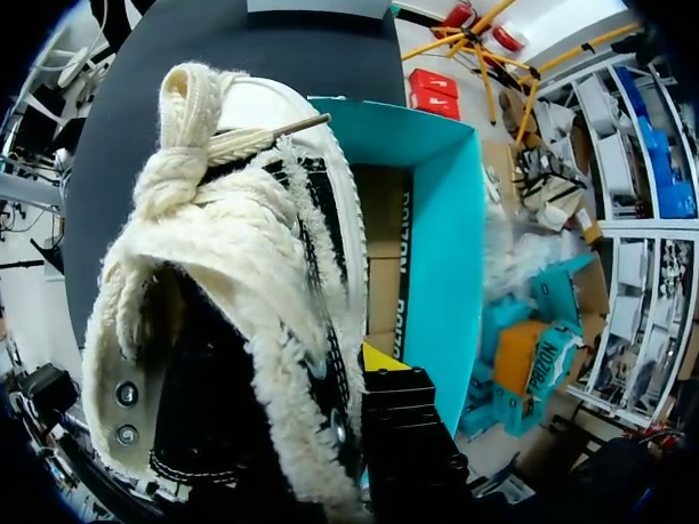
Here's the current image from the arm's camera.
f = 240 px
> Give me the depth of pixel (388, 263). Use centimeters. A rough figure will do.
about 35 centimeters
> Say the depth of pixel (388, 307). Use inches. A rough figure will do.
about 14 inches
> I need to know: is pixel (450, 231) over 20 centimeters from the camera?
yes
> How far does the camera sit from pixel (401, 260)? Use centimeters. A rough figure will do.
about 34 centimeters
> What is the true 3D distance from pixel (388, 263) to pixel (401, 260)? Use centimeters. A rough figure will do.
about 2 centimeters
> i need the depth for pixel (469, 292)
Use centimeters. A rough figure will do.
about 22 centimeters
